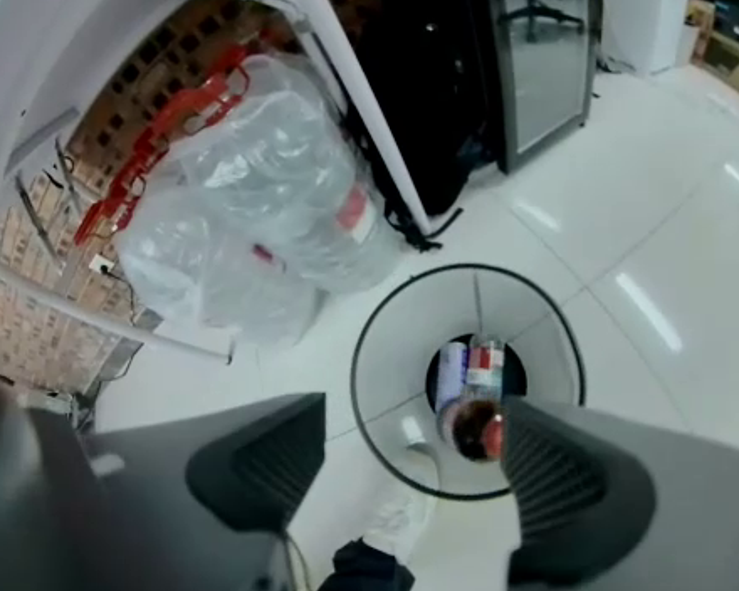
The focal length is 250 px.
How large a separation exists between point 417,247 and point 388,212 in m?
0.117

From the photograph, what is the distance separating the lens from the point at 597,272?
0.392 meters

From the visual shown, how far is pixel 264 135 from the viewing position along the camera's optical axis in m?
0.292

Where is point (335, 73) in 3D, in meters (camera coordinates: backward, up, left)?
(-0.516, 0.559, 0.108)

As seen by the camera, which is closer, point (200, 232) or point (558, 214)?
point (200, 232)

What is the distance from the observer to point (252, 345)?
75.9 centimetres

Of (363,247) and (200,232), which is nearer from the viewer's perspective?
(200,232)

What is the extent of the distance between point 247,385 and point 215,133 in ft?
2.152

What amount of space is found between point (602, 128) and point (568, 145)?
15.5 centimetres

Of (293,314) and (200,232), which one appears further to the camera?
(293,314)

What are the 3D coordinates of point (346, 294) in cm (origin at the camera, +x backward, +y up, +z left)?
(-65.1, 0.2, 5.8)

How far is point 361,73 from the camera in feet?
0.936

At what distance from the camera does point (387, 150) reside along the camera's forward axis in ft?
1.320

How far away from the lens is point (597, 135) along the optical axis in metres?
0.473

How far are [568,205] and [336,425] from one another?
0.740 meters

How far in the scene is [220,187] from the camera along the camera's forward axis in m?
0.321

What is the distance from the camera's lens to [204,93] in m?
0.270

